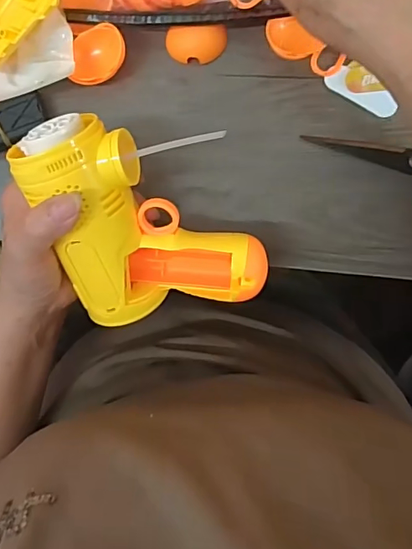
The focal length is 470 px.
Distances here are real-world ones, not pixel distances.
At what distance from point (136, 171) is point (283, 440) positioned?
0.517 ft

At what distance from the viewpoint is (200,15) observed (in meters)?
0.301

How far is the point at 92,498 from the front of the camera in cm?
22.2

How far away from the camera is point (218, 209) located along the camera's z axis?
33.8cm

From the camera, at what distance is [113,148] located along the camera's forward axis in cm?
24.2

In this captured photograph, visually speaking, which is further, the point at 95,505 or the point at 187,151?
the point at 187,151

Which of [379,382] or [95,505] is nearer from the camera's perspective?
[95,505]

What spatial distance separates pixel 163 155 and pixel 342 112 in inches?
5.00

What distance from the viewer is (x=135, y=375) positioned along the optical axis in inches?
13.62

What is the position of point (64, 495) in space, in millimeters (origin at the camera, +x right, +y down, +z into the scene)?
(-67, 99, 225)

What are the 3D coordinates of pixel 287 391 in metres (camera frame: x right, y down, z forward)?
(0.042, 0.062, 0.286)

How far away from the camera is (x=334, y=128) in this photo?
32.7 cm

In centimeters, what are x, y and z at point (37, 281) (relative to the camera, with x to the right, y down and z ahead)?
(-10.2, 0.3, 27.2)

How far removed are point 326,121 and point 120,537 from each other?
27.1 centimetres

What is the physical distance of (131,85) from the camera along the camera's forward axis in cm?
32.6

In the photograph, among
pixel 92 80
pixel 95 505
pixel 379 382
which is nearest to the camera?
pixel 95 505

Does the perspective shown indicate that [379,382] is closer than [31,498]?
No

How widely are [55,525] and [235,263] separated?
157 mm

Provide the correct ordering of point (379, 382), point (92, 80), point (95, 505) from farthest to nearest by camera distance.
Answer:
point (379, 382), point (92, 80), point (95, 505)

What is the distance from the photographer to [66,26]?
0.967ft

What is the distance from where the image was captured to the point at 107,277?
27.7 centimetres

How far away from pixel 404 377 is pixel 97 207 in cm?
49.5

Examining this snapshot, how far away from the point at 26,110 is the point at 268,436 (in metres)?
0.257
